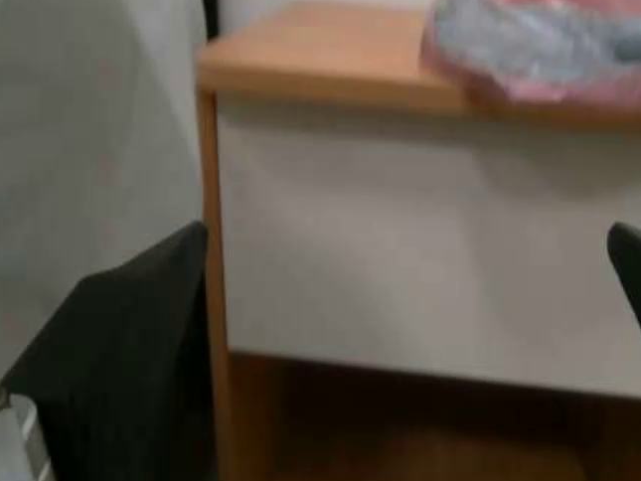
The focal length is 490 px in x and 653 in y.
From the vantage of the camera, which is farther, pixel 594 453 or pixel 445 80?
pixel 594 453

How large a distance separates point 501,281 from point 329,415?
35.5cm

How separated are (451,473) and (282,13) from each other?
0.426 m

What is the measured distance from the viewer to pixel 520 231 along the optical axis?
303mm

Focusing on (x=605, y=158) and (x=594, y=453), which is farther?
(x=594, y=453)

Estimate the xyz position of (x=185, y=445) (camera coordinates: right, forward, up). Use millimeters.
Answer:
(-178, 667, -205)

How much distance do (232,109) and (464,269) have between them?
169 mm

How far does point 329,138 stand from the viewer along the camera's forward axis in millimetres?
303

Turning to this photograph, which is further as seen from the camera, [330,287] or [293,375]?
[293,375]

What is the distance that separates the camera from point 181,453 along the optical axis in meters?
0.656

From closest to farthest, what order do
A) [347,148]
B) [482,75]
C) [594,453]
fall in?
[482,75] < [347,148] < [594,453]

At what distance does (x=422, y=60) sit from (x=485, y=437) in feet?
1.388

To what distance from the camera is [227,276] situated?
1.148 ft

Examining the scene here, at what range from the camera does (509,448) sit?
1.900ft

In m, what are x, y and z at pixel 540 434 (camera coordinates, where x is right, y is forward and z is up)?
(0.277, 0.593, -0.184)

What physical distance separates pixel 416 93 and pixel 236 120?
0.374 feet

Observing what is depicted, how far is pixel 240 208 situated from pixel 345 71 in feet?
0.334

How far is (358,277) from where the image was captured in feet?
1.094

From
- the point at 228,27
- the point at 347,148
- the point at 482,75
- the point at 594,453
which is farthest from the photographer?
the point at 228,27

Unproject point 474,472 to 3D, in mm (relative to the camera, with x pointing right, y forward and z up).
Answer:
(180, 557, -203)

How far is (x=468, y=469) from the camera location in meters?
0.560

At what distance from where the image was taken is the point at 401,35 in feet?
1.316

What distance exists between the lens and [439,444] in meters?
0.587
